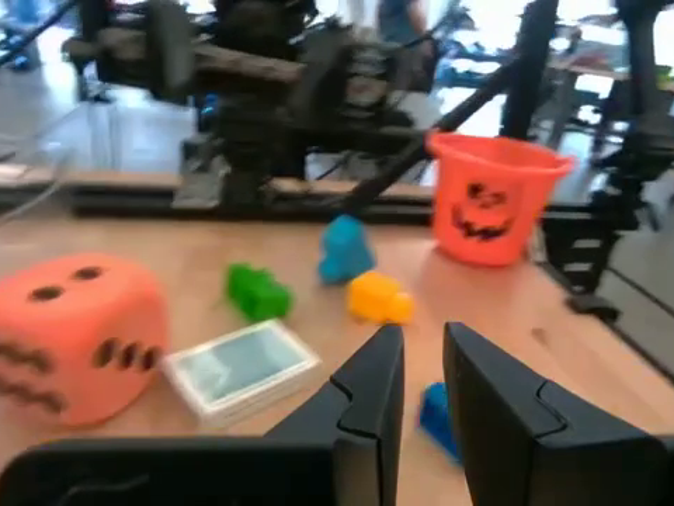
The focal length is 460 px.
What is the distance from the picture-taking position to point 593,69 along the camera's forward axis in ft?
12.190

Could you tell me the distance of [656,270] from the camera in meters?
2.443

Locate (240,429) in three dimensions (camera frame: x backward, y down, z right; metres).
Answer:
(-0.299, 0.114, -0.062)

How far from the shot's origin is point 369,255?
1.542 ft

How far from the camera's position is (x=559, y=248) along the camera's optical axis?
69.7 cm

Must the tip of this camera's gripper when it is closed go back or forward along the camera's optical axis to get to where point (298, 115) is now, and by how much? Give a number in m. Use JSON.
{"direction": "forward", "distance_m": 0.131}

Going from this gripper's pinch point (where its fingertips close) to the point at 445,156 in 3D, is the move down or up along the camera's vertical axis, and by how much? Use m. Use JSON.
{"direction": "up", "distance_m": 0.127}

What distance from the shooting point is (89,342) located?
0.266 metres

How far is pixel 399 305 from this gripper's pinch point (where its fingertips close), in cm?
29.9

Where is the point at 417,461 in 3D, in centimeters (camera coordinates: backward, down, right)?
(-28.4, 13.3, 5.2)

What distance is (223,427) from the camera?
0.299 metres

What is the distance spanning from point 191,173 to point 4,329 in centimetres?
41.2

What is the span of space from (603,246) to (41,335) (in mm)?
749

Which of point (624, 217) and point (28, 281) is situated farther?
point (624, 217)

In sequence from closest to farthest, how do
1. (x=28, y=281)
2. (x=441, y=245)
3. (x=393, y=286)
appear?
(x=28, y=281), (x=393, y=286), (x=441, y=245)

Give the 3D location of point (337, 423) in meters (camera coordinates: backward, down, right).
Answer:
(-0.061, 0.023, 0.000)

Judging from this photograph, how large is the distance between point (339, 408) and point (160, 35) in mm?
251

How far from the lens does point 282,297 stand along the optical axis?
15.73 inches

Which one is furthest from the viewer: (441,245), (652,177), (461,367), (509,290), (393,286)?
(652,177)

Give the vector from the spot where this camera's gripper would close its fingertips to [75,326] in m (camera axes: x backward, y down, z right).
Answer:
(-0.155, 0.021, -0.164)

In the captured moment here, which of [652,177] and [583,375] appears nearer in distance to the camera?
[583,375]

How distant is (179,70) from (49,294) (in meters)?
0.149

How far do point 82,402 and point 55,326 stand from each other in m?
0.051

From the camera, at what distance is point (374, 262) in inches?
18.87

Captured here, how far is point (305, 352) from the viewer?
0.345 m

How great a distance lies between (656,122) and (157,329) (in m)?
0.728

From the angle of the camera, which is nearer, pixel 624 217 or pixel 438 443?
pixel 438 443
